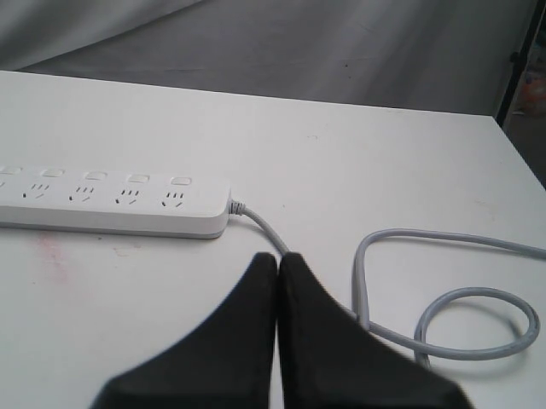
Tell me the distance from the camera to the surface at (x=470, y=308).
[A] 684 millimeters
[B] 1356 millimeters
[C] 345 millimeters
[C] 345 millimeters
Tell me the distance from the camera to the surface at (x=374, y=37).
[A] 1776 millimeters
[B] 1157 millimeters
[B] 1157 millimeters
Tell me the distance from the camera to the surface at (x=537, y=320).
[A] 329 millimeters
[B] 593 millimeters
[A] 329 millimeters
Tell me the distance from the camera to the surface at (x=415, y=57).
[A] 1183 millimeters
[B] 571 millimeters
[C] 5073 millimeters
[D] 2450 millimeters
[A] 1183 millimeters
